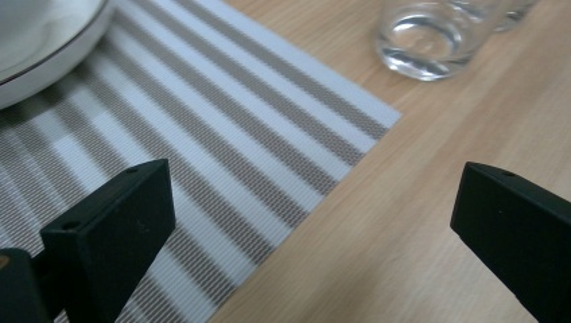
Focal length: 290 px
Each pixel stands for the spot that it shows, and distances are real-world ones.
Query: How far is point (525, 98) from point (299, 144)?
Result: 144 millimeters
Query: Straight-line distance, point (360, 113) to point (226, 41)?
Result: 107 millimeters
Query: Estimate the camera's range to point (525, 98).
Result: 178 millimeters
